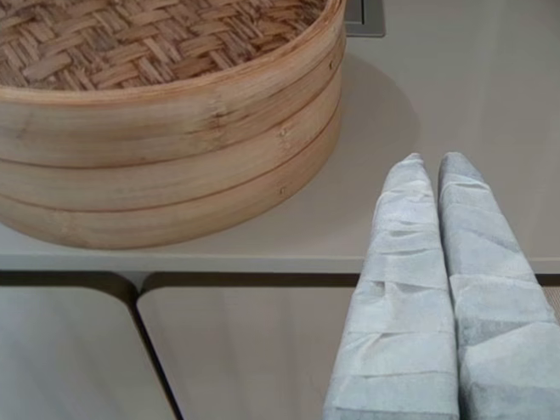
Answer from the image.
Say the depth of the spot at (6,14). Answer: 36.1cm
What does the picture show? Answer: A round bamboo steamer with a woven top sits on a pale countertop above cabinet fronts, with two gripper fingers wrapped in whitish tape at the lower right.
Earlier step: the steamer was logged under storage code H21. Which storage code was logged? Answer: Storage code H21.
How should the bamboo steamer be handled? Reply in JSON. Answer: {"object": "bamboo steamer", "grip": "hold firmly by the rigid rim or side", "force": "gentle to moderate", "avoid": "pressing on the woven top", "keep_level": true}
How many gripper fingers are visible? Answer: Two gripper fingers are visible.
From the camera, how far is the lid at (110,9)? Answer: 35.7cm
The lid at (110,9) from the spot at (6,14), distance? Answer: 6.0cm
